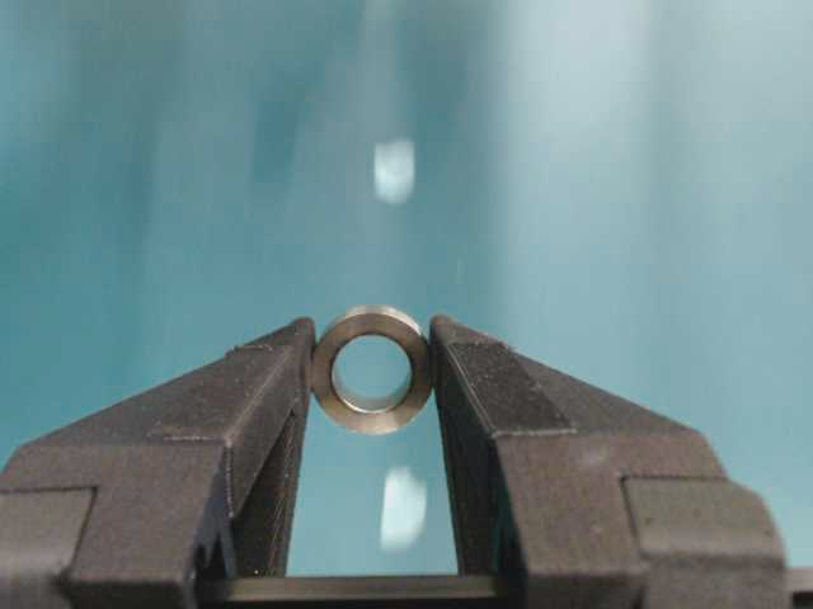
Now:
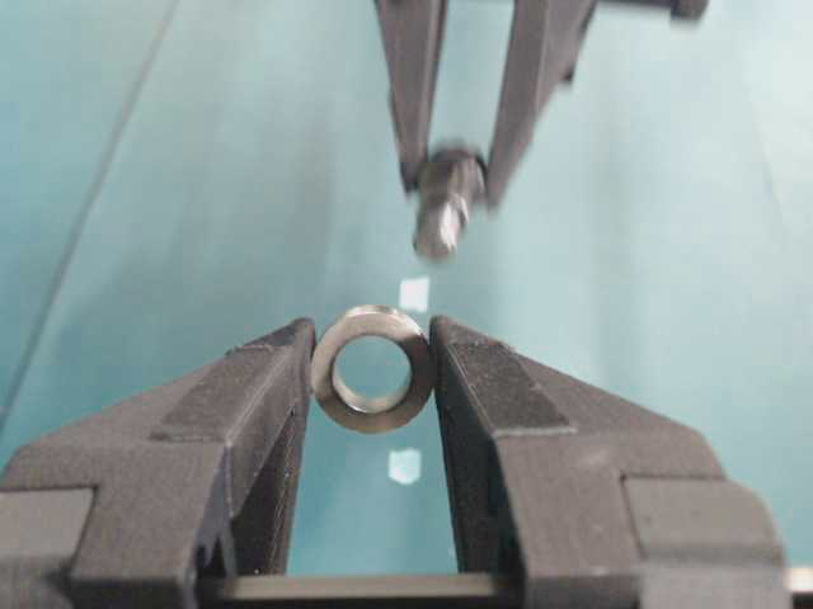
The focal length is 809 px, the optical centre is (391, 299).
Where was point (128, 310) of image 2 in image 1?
[41, 107]
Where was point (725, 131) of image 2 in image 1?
out of view
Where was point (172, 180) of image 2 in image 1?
out of view
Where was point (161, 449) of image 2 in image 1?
on the gripper
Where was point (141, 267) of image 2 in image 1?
[46, 45]
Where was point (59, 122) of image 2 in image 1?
out of view
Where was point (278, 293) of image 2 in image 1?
[221, 58]
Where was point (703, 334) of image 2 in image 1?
[771, 43]
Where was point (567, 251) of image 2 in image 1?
out of view
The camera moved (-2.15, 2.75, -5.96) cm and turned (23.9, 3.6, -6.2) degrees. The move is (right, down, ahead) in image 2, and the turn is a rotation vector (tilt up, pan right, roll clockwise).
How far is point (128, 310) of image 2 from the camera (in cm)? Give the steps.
Same point in image 1: (41, 107)
Lens distortion: small
Corrected for the turn = (41, 107) rotated by (-23.9, -3.6, 6.2) degrees = (-9, 408)
Disparity in x = -9 - 128 = -137 px
Pixels from centre = -9 - 391 = -400 px
Depth = (focal length * move right - pixels from centre * move ahead) / disparity = (809 * (-2.15) - (-400) * (-5.96)) / (-137) = (-1739.35 - 2384) / (-137) = -4123.35 / (-137) = 30.1 cm
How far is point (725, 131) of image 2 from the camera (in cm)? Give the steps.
Same point in image 1: out of view, so can't triangulate
Depth by eye ≈ 40.6 cm
